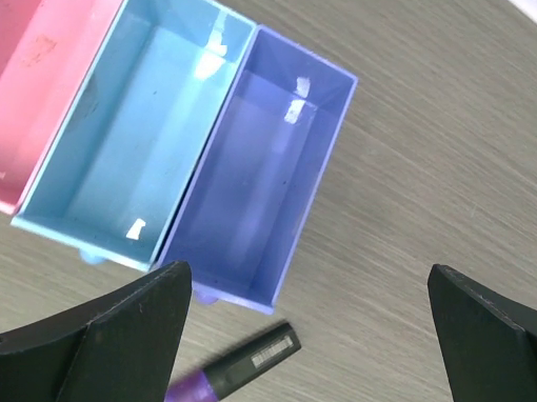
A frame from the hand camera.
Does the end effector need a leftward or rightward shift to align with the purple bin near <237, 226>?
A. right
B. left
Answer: B.
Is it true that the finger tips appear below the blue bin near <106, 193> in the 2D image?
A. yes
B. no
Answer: A.
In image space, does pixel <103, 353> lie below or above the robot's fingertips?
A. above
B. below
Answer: B.
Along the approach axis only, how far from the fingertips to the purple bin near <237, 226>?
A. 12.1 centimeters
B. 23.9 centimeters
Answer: A.
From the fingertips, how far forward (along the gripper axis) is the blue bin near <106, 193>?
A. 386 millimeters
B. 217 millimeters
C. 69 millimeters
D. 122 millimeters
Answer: D.
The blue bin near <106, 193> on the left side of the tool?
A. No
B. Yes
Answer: B.
